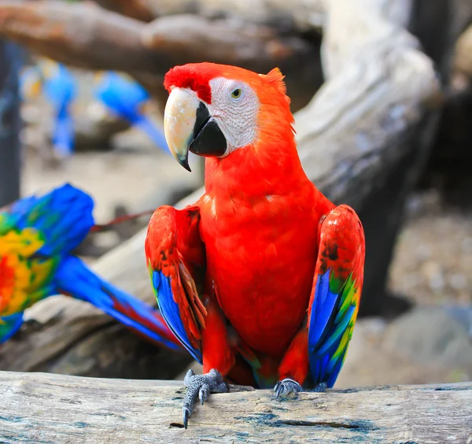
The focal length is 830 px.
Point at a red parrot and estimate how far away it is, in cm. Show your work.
Pixel: (252, 242)
Opposite edges: (218, 66), (281, 394)
Apparent size = sqrt((281 - 218)^2 + (394 - 66)^2) = 334 px
Physical size: about 36.0 cm
Distance = focal length * physical size / apparent size = 830 * 36.0 / 334 = 89.5 cm
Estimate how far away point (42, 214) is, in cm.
111.3
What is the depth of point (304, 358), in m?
0.949
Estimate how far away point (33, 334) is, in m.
1.139
